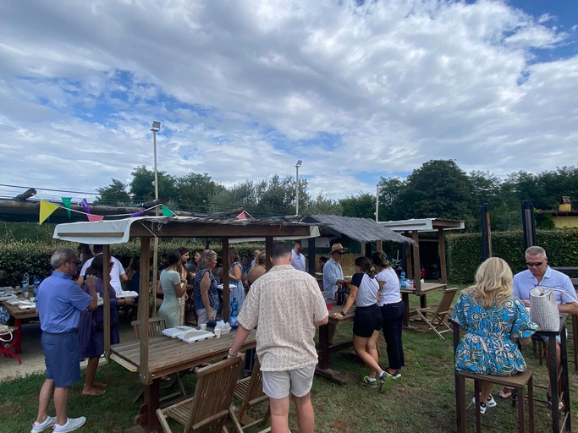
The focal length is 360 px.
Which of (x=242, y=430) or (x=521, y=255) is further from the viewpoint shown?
(x=521, y=255)

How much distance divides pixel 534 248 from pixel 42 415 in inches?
193

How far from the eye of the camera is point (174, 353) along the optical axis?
325cm

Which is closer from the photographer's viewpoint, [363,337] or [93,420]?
[93,420]

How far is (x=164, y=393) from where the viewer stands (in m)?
4.01

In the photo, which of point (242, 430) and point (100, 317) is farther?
point (100, 317)

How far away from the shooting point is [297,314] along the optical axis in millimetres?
2567

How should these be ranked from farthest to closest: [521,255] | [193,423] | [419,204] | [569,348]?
[419,204] > [521,255] > [569,348] > [193,423]

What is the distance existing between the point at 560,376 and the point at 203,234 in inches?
140

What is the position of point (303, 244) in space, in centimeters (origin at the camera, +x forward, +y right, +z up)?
(961, 37, -76)

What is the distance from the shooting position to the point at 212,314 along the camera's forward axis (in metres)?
4.81

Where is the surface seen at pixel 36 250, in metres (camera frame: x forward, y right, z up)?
(7.50, -5.39, -0.73)

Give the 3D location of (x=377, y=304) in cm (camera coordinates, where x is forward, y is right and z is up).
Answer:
(432, 104, -104)

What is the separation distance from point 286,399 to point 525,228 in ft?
15.9

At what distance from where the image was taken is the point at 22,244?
7.78 meters

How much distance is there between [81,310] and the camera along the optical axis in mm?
3106

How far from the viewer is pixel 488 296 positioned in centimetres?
283

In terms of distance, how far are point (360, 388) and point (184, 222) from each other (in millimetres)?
2839

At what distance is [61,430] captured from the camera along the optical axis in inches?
120

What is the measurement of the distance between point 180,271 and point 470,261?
40.4 ft

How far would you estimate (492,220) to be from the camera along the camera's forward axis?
2388cm

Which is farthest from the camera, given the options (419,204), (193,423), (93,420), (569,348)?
(419,204)

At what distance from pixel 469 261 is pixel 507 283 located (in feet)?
41.6
